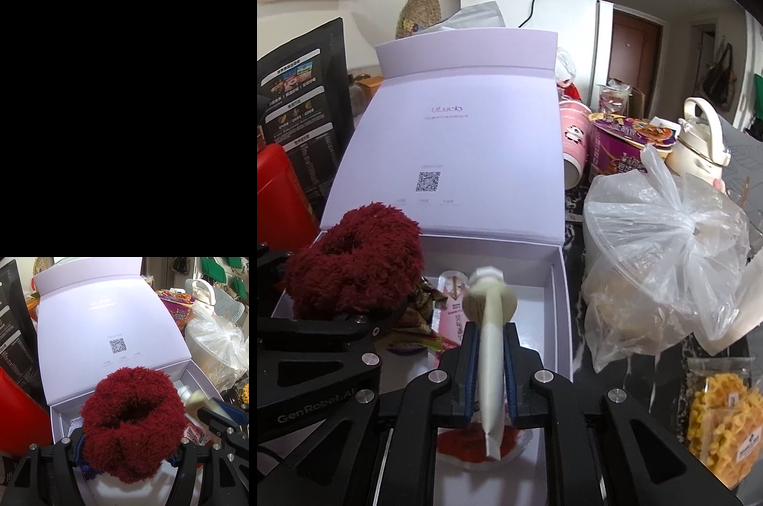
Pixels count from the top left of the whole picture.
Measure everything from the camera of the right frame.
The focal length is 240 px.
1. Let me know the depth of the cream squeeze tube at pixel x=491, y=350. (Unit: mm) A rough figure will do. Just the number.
87
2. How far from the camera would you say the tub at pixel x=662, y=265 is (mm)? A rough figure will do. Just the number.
126
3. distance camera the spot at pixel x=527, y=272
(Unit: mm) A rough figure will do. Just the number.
200
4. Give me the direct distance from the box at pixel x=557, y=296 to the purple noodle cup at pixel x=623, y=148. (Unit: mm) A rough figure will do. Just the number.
218
